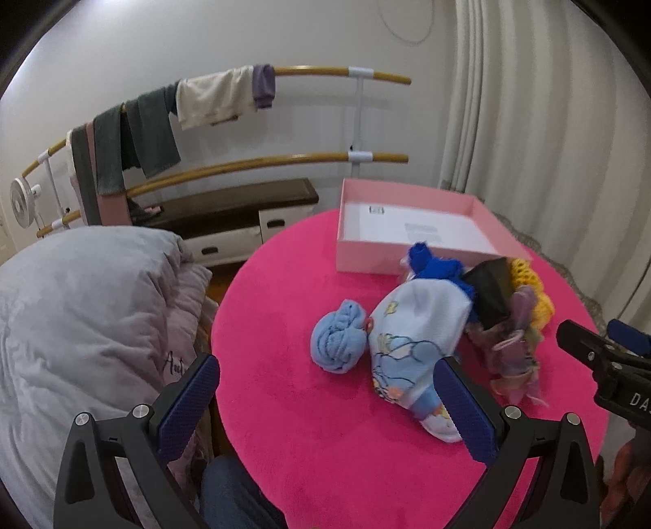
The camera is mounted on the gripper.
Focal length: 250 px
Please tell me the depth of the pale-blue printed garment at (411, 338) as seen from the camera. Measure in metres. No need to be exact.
0.23 meters.
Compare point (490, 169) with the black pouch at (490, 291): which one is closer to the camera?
The black pouch at (490, 291).
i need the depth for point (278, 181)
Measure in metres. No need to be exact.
1.77 meters.
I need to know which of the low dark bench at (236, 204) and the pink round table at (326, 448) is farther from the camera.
The low dark bench.
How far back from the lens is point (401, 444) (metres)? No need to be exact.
0.22 meters.
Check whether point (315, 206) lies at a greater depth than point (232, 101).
Yes.
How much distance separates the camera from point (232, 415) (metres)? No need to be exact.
0.23 meters.
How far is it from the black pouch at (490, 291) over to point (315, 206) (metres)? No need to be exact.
1.52 meters.
